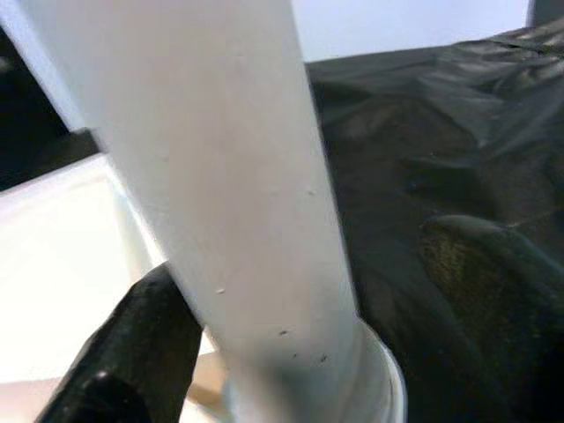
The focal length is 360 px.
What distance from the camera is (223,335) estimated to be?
7.7 cm

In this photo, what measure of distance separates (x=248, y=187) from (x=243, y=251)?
1.2 cm

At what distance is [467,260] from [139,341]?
68 mm

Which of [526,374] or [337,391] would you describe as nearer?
[526,374]

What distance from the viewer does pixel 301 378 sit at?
83mm

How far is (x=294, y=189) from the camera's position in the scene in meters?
0.06

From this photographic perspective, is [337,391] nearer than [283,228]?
No

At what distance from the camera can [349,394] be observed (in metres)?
0.10

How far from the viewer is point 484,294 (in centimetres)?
7.4

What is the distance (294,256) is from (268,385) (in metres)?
0.04

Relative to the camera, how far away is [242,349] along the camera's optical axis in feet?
0.26

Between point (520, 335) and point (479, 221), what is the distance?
0.087 ft

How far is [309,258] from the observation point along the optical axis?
0.226 ft

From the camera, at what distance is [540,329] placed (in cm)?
6.0

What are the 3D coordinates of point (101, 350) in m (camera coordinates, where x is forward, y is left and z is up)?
(0.060, 0.031, -0.024)

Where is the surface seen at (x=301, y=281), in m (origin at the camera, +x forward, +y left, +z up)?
(0.071, -0.004, -0.015)

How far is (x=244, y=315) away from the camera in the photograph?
7.2 cm

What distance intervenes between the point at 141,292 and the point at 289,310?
30 millimetres

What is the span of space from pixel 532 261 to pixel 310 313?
0.04 m

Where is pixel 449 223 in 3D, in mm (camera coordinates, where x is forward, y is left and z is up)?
(85, -40, -4)
